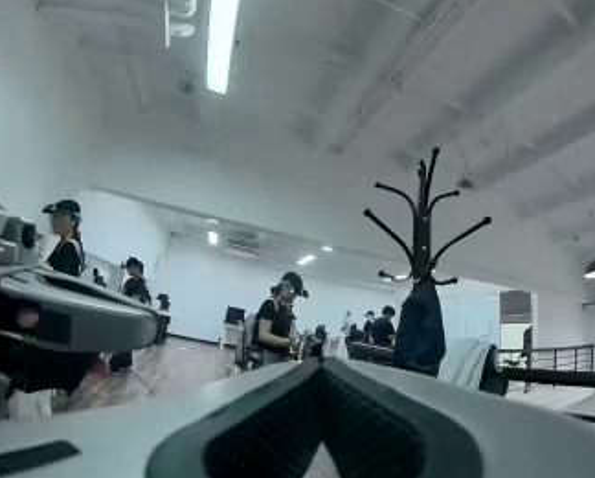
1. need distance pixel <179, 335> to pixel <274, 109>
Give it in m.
4.99
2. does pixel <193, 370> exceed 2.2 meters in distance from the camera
Yes.
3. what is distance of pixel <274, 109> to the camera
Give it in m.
3.16
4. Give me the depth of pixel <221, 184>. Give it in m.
3.37
